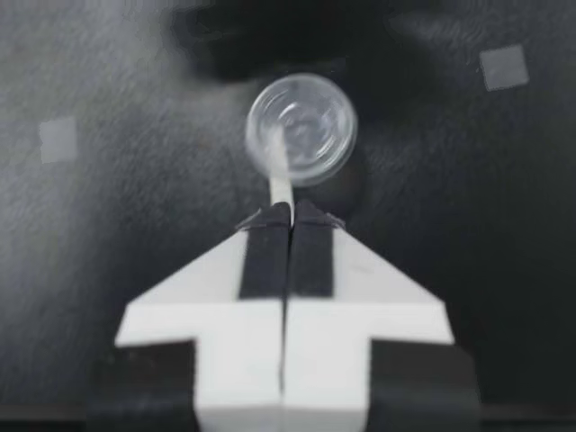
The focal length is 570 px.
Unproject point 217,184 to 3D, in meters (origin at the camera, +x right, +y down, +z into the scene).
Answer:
(-0.033, -0.019, 0.278)

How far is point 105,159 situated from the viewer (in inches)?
11.25

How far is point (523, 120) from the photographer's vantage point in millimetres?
267

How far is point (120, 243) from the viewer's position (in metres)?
0.279

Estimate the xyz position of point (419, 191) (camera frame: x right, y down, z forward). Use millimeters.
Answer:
(63, -15, 267)

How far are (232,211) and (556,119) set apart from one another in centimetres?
15.7

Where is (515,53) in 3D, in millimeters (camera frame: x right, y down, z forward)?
(109, -81, 272)

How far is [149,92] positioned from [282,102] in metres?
0.068

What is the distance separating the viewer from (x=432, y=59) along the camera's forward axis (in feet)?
0.904

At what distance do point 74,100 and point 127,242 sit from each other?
0.261 ft

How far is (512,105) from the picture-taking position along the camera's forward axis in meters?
0.269

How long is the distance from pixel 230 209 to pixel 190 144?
39mm

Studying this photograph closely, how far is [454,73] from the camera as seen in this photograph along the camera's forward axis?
27.4cm

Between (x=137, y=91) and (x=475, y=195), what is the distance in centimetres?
17.3

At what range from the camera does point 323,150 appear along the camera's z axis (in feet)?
0.895

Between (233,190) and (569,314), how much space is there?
0.533ft

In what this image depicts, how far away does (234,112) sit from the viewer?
0.926 feet

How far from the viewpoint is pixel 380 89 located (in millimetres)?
276
